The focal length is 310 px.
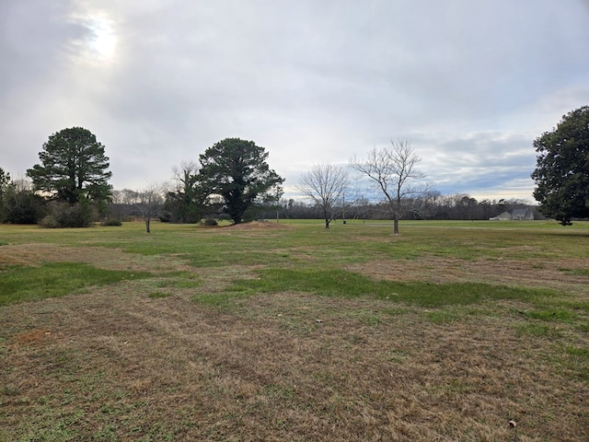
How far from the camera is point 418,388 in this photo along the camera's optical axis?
103 inches

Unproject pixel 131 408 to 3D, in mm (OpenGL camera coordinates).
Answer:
(-1216, -1394, -2336)

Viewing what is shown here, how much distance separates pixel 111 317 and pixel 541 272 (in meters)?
9.83

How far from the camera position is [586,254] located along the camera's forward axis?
11602 mm

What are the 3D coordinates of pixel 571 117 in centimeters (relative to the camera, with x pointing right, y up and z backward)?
(1939, 726, -2200)

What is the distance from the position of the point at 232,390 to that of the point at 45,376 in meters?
1.74

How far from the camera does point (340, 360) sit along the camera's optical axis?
3.13 meters

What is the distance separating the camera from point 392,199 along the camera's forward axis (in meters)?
26.1

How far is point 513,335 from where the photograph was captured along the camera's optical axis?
3.75 m

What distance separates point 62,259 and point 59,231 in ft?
74.9

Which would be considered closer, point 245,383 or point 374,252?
point 245,383

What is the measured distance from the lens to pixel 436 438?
2035 mm

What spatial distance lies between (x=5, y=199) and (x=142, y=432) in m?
53.0

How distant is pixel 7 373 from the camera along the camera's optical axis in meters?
2.86

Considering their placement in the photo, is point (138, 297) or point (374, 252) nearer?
point (138, 297)

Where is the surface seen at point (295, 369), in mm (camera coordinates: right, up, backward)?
(13, -1394, -2943)

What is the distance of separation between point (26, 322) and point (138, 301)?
149 centimetres

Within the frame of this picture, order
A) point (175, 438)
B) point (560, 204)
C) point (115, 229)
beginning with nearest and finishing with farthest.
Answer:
point (175, 438)
point (560, 204)
point (115, 229)

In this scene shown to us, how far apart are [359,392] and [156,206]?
35504 millimetres

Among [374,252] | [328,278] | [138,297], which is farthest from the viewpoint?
[374,252]

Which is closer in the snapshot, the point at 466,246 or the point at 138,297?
the point at 138,297

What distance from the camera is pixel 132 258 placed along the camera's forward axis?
1102 centimetres

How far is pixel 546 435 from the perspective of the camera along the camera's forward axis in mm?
2041
